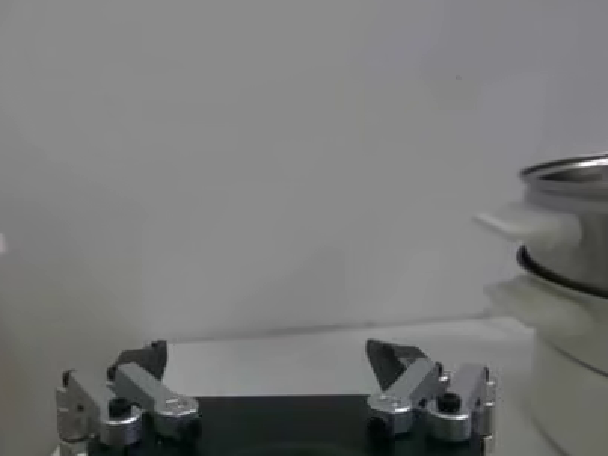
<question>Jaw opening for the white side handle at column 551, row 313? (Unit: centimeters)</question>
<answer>~2.9 cm</answer>
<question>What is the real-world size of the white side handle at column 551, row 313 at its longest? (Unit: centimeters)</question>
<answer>~7.4 cm</answer>
